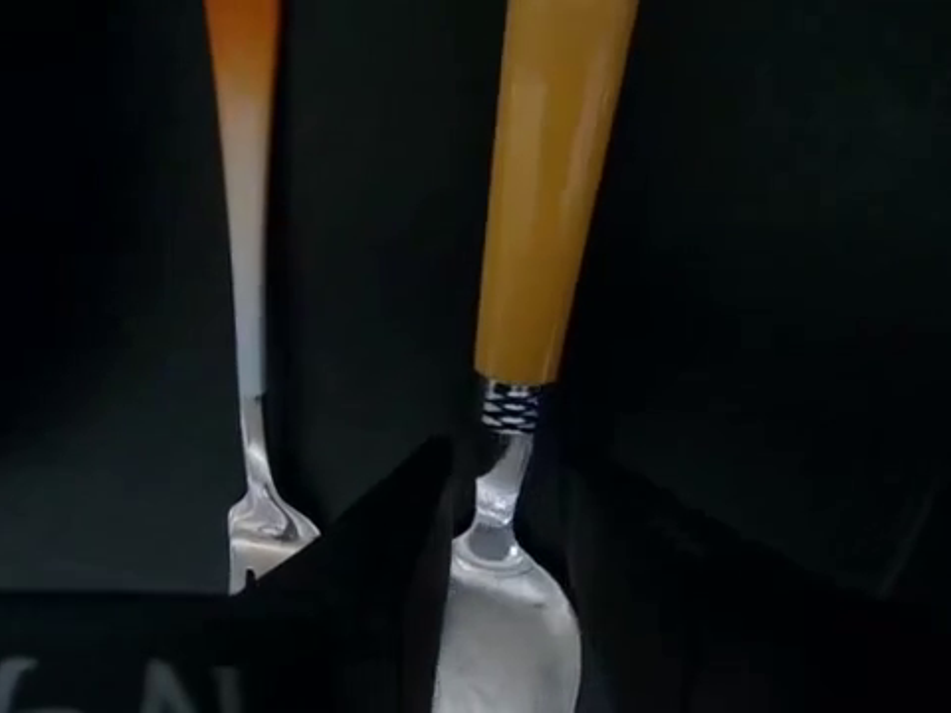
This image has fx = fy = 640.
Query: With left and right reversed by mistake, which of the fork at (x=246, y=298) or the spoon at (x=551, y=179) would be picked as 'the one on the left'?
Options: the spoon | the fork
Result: the spoon
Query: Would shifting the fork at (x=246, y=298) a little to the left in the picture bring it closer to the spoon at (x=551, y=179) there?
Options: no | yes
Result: no
